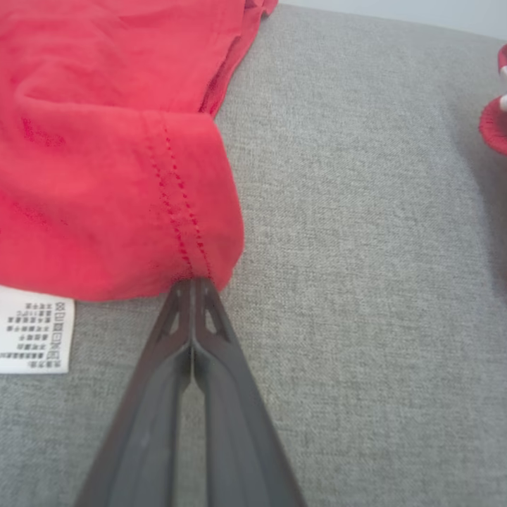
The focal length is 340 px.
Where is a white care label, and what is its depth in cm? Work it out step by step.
Pixel: (27, 342)
Edges: (22, 373), (32, 292)
Size in pixels = √((32 − 22)² + (373 − 292)²) = 82 px
Actual size ≈ 2.6 cm
Depth = focal length × actual size ÷ size in pixels = 340 × 2.6 ÷ 82 = 10.8 cm
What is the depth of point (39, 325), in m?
0.108
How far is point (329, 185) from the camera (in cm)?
14.4
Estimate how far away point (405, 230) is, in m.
0.138
